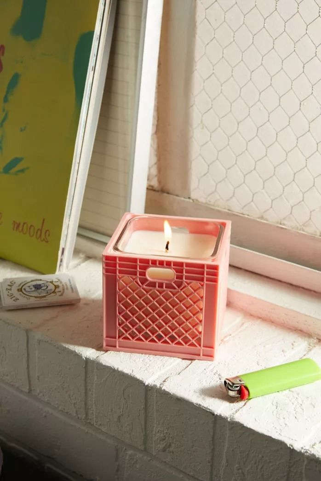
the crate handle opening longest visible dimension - 0.9 inches
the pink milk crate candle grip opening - 4.0 inches
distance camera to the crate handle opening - 30.5 inches
